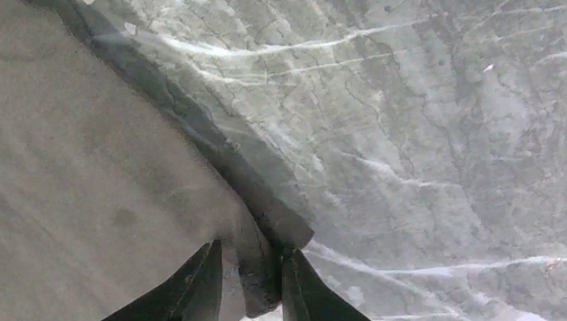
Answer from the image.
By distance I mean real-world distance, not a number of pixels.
The vector from the spot at <125, 179> to the spot at <303, 1> has a length of 2.9 inches.
The distance between the camera and the spot at <511, 261> comes out to 5.9 inches.
A straight line from the spot at <450, 88> to the spot at <338, 318> would be 2.8 inches long.
From the camera's viewpoint, the closer of the spot at <338, 318> and the spot at <450, 88> is the spot at <338, 318>.
The distance between the camera and the spot at <387, 140> comes out to 5.4 inches.
Out of the spot at <303, 1> and the spot at <16, 148>, the one further from the camera is the spot at <16, 148>.
